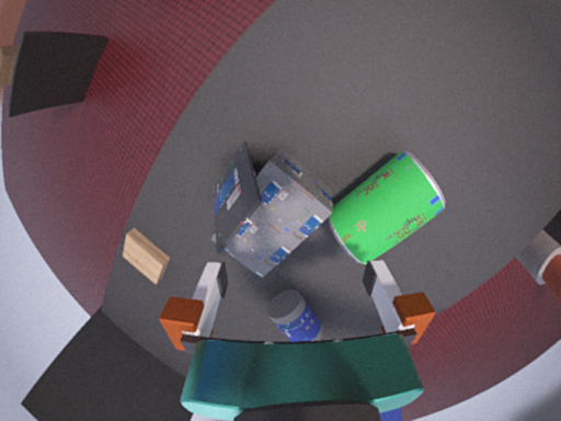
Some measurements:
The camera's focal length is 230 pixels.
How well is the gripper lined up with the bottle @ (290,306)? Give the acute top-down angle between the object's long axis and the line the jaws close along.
61 deg

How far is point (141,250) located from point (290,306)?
27.7 cm

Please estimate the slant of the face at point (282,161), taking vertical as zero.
0 deg

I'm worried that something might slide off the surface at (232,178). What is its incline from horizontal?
59 deg

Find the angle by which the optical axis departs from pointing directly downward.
28 deg

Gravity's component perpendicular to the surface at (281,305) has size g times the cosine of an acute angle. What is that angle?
90 deg

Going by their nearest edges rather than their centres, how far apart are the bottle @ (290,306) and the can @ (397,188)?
11.7 cm

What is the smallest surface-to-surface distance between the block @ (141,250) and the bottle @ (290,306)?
19.5 cm

